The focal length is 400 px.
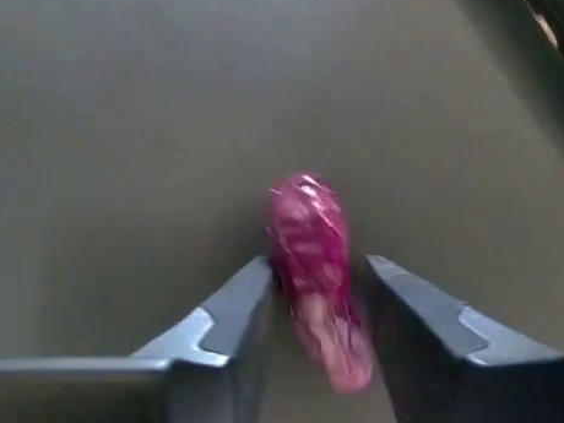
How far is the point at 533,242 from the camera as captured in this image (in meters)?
0.117

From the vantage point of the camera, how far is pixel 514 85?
0.117 meters

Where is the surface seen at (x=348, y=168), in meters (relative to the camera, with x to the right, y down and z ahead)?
(0.020, -0.013, 0.117)

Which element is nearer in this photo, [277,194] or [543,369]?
[543,369]

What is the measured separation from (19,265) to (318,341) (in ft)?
0.291

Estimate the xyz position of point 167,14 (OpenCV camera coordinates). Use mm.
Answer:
(-34, -58, 117)

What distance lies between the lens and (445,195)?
117mm

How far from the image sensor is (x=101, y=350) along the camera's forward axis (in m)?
0.116

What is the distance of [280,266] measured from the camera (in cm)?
9.9

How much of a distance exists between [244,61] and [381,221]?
0.062m

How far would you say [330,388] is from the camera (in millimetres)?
116

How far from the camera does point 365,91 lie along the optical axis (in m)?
0.117

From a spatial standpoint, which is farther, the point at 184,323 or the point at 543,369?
the point at 184,323

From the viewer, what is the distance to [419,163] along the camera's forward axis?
0.117 metres

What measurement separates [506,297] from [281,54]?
0.323ft

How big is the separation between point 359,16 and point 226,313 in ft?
0.310

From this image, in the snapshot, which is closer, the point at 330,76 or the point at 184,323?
the point at 184,323
